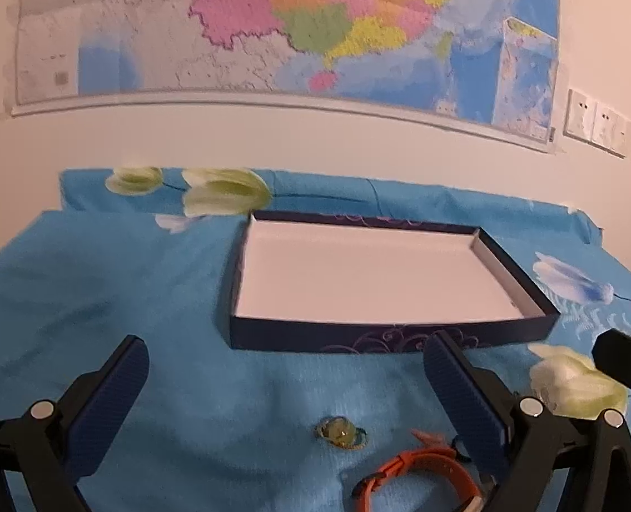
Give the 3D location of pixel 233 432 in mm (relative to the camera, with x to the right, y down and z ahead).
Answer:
(-45, 104, 177)

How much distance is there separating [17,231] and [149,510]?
1.948 ft

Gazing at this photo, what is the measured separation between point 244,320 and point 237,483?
0.349 feet

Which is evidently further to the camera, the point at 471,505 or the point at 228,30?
the point at 228,30

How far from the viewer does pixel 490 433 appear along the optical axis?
0.067 m

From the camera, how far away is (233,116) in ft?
1.392

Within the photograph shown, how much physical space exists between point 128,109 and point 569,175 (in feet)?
2.541

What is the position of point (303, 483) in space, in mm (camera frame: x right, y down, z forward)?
(-4, 123, 155)

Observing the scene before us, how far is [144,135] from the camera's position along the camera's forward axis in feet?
1.369

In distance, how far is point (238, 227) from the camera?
1.285 feet

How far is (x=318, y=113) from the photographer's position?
1.428 ft

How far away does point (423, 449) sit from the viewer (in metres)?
0.167

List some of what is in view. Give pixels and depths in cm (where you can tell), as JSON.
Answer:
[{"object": "orange wristband", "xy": [421, 506], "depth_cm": 14.6}, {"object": "shallow navy box", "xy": [387, 335], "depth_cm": 23.6}, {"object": "small gold ring", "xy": [340, 431]}, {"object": "blue flowered cloth", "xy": [31, 303], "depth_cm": 22.1}]

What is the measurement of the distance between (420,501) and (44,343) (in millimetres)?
275

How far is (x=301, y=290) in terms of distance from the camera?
0.306 meters

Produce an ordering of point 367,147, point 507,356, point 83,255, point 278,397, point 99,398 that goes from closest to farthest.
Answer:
point 99,398 → point 278,397 → point 507,356 → point 83,255 → point 367,147

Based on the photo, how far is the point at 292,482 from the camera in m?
0.155

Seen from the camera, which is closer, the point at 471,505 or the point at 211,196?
the point at 471,505
